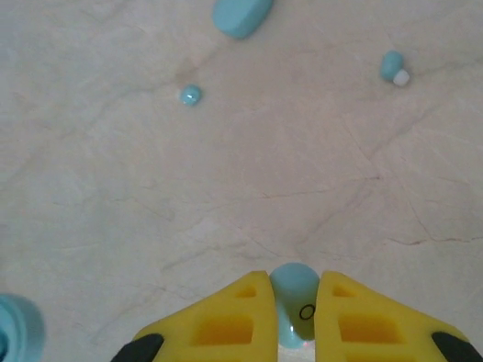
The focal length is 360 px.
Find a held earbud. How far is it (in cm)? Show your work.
Pixel: (294, 293)
Endpoints: (292, 263), (303, 342)
Size in the image = √((303 − 292)² + (342 − 263)²) = 80 px
Physical size ≈ 1.9 cm
Distance = focal length × physical size / size in the image = 360 × 1.9 / 80 = 8.6 cm
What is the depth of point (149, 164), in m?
0.379
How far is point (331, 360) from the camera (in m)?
0.056
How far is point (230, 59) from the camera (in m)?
0.345
